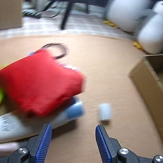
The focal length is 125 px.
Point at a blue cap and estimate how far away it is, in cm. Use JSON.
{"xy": [75, 110], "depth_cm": 17.5}
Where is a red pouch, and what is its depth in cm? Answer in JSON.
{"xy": [40, 81], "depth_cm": 16.1}
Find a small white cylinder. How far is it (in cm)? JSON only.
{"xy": [105, 111], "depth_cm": 20.8}
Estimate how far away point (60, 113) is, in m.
0.166
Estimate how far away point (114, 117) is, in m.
0.218
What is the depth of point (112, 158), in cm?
7.3
